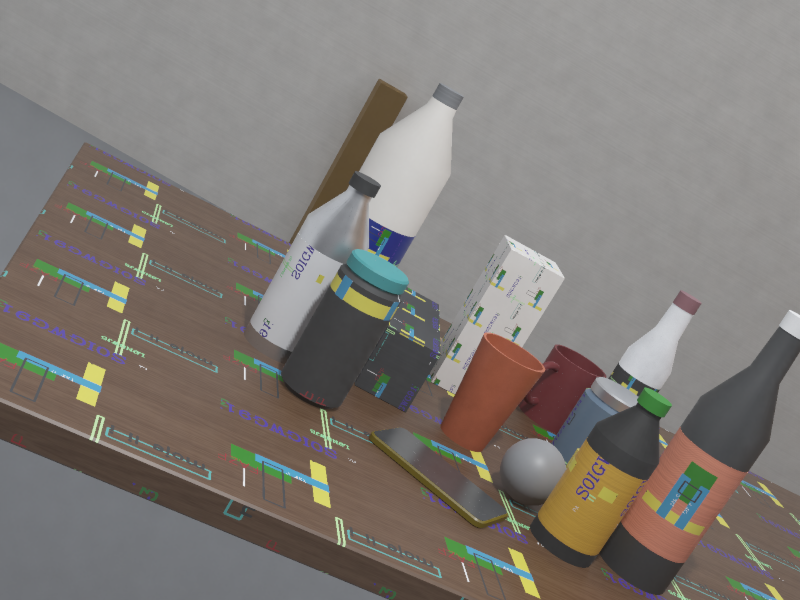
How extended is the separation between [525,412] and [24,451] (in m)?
1.216

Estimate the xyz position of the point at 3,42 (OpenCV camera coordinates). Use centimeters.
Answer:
(-156.1, -101.4, 455.1)

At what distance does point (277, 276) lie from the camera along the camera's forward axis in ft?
3.806

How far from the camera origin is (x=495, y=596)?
943 mm

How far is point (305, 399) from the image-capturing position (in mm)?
1100

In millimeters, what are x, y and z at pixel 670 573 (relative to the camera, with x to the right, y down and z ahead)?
(263, 266, 1125)

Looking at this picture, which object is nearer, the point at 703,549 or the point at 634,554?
the point at 634,554

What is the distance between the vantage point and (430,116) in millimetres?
1215

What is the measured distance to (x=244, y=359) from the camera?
112.1 centimetres

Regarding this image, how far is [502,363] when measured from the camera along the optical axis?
3.898 feet

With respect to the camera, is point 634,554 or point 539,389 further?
point 539,389

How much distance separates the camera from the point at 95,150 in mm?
1505

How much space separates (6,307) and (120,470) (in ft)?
0.653

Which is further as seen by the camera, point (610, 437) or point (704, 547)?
point (704, 547)

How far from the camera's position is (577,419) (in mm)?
1335

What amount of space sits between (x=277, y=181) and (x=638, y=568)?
11.893 feet

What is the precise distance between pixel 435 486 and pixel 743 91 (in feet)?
12.058

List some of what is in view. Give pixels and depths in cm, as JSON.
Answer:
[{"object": "ball", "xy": [531, 471], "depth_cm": 112.7}, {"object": "box", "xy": [404, 352], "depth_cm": 120.6}]
